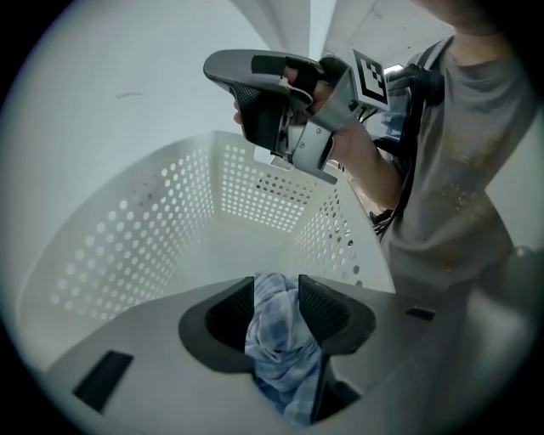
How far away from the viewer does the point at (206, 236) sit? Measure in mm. 285 mm
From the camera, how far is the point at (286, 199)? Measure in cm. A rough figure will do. 27 cm
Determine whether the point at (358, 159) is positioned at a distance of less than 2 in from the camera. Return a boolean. False
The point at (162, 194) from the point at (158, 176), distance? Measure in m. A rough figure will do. 0.03 m
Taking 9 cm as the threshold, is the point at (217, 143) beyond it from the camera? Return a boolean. True
